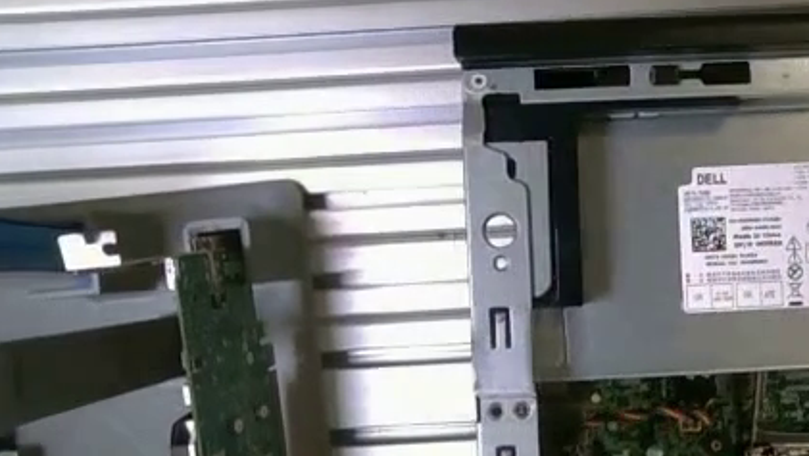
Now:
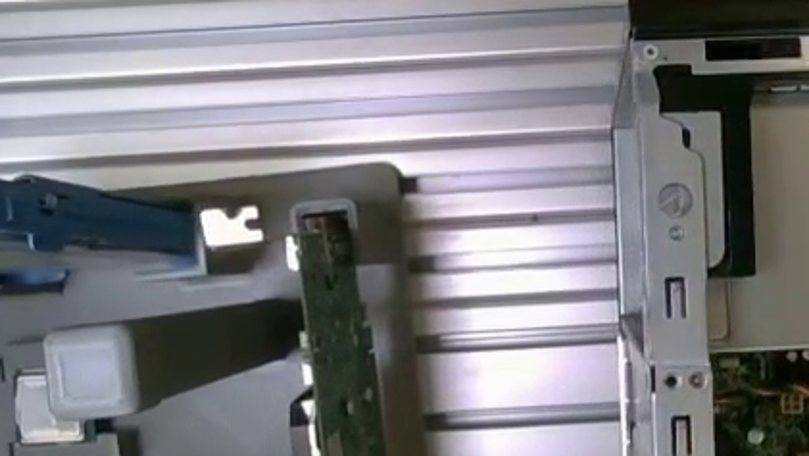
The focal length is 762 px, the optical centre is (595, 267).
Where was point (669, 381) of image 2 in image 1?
[494, 412]
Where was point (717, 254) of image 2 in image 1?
[543, 285]
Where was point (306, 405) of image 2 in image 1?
[189, 424]
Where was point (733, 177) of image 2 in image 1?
[559, 207]
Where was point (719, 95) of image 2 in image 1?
[545, 124]
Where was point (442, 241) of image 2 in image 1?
[350, 257]
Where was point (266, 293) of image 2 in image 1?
[169, 310]
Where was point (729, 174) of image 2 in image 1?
[555, 203]
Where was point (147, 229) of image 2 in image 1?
[29, 250]
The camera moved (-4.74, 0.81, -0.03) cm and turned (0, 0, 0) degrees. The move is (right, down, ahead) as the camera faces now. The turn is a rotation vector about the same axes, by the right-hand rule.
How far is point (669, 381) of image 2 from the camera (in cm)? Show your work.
Same point in image 1: (494, 412)
Lens distortion: small
With the camera's turn undone = (494, 412) rotated by (0, 0, 0) degrees = (494, 412)
Parallax in x = 494 − 669 = -175 px
Pixels from centre = 494 − 595 = -101 px
Depth = (focal length × move right − pixels from centre × move ahead) / parallax = (762 × (-4.74) − (-101) × (-0.03)) / (-175) = (-3611.88 − 3.03) / (-175) = -3614.91 / (-175) = 20.7 cm
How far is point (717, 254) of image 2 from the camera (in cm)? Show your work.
Same point in image 1: (543, 285)
Lens distortion: small
With the camera's turn undone = (543, 285) rotated by (0, 0, 0) degrees = (543, 285)
Parallax in x = 543 − 717 = -174 px
Pixels from centre = 543 − 595 = -52 px
Depth = (focal length × move right − pixels from centre × move ahead) / parallax = (762 × (-4.74) − (-52) × (-0.03)) / (-174) = (-3611.88 − 1.56) / (-174) = -3613.44 / (-174) = 20.8 cm
